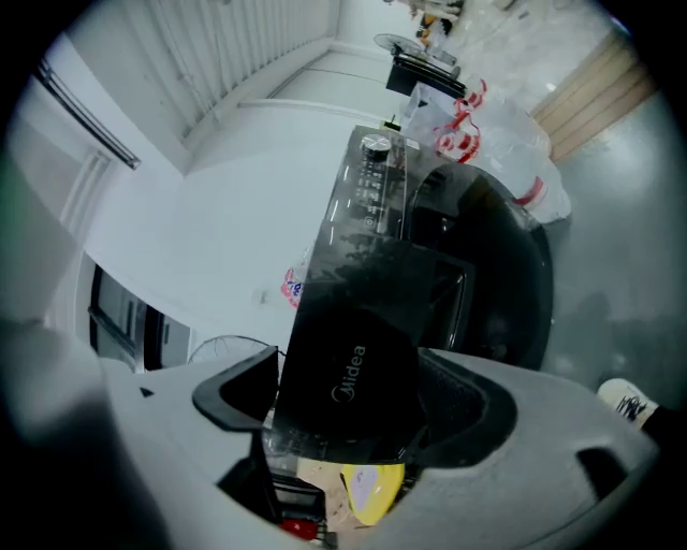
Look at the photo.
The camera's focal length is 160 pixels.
The depth of the spot at pixel (238, 143) is 1180 mm.
The spot at pixel (336, 120) is at a depth of 1359 mm.
In camera coordinates, the spot at pixel (282, 130) has a depth of 1262 mm.
As the crow flies, the spot at pixel (238, 143) to the spot at pixel (336, 120) is 1028 mm.
Seen from the camera, the spot at pixel (268, 247) lies at a depth of 1062 mm.
The distance from the camera to the spot at pixel (346, 190) is 290 mm.
The distance between the lens and the spot at pixel (374, 183) is 299 mm.
The direct distance between the spot at pixel (374, 183) and the spot at pixel (346, 190) works out to 61 mm.
